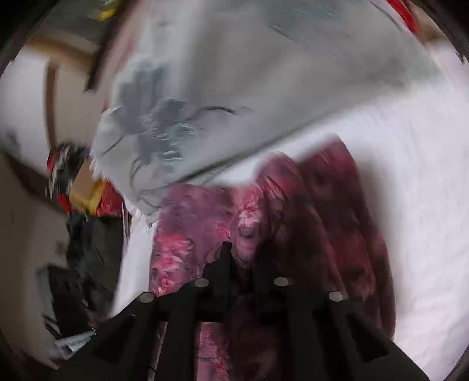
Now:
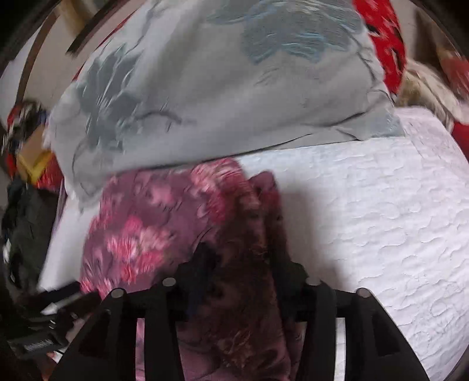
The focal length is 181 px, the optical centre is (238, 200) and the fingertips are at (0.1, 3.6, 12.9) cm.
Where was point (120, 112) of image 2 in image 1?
[166, 119]
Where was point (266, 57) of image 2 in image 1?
[296, 29]
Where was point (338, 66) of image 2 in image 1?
[362, 19]
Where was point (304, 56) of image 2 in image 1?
[329, 17]
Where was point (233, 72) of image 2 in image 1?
[270, 50]
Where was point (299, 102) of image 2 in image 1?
[341, 61]
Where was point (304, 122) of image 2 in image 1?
[351, 80]
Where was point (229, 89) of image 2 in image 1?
[272, 68]
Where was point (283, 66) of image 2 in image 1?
[315, 33]
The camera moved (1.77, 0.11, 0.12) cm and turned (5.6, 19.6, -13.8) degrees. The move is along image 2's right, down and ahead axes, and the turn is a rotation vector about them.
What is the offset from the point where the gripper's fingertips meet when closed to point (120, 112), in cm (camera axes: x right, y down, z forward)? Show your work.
In image 1: (166, 119)
Lens distortion: too large to triangulate
Depth ~ 16.8 cm
Right of the camera ~ -14.6 cm
Down from the camera ~ -10.9 cm
Offset = (right, down, depth) - fingertips = (-14.6, -10.9, 16.8) - (0.1, 3.6, 12.9) = (-14.7, -14.5, 3.9) cm
If I closed now, would that point be between the fingertips? no
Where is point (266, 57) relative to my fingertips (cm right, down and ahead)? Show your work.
In image 1: (296, 29)
Lens distortion: too large to triangulate
Depth ~ 11.9 cm
Right of the camera ~ 2.5 cm
Down from the camera ~ -12.4 cm
Offset = (right, down, depth) - fingertips = (2.5, -12.4, 11.9) - (0.1, 3.6, 12.9) = (2.4, -16.0, -1.0) cm
If I closed now, would that point be between the fingertips? no
